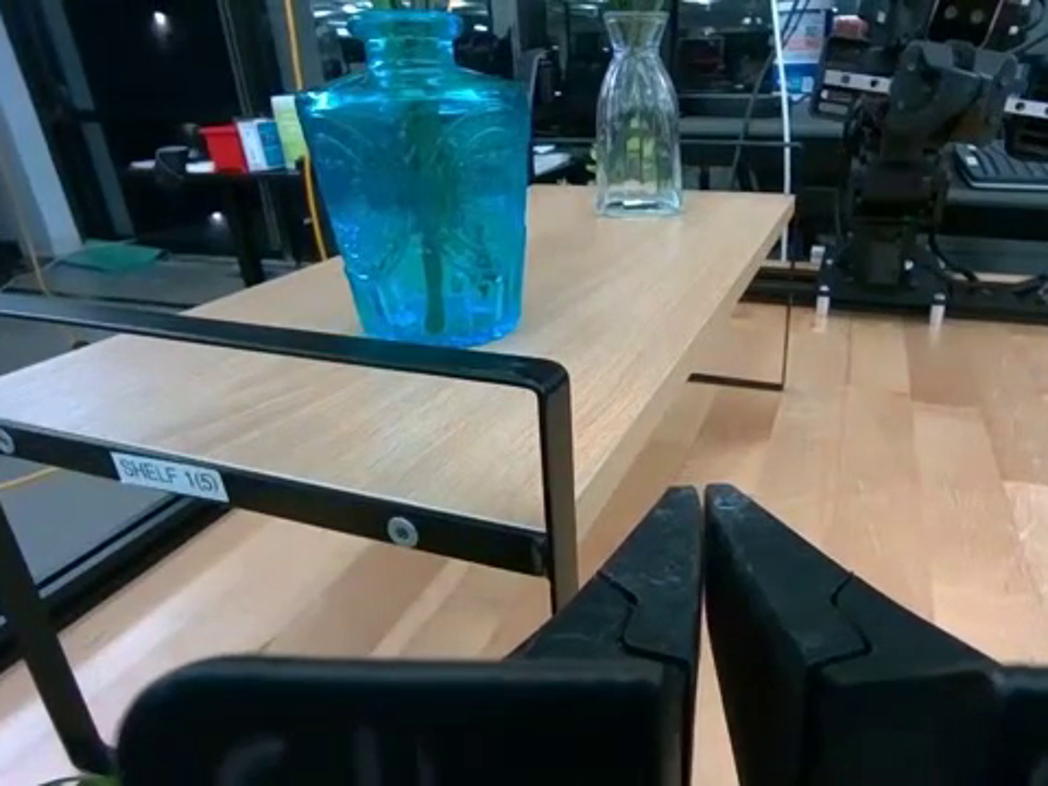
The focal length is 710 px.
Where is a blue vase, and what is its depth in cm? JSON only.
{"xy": [418, 127], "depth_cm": 20.7}
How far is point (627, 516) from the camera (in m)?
0.407
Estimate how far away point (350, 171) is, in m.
0.216
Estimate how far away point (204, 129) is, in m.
2.217
